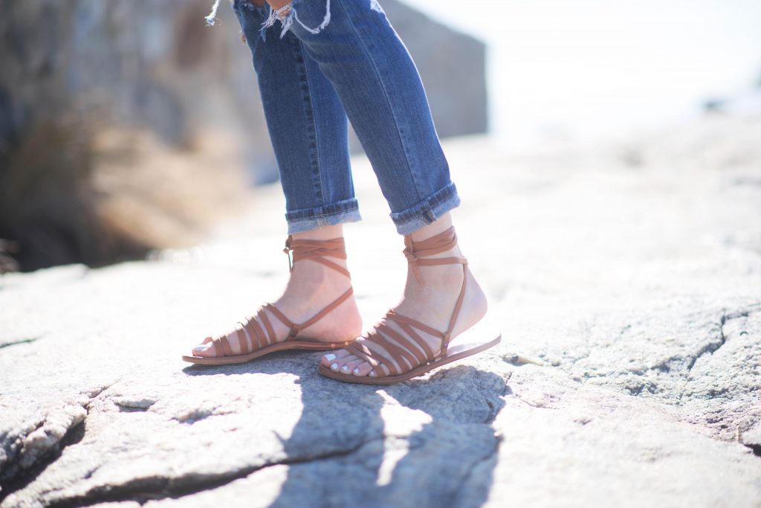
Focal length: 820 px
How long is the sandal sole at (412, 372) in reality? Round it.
24 centimetres
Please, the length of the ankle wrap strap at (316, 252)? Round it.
9 centimetres
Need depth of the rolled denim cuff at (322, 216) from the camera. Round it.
118 centimetres
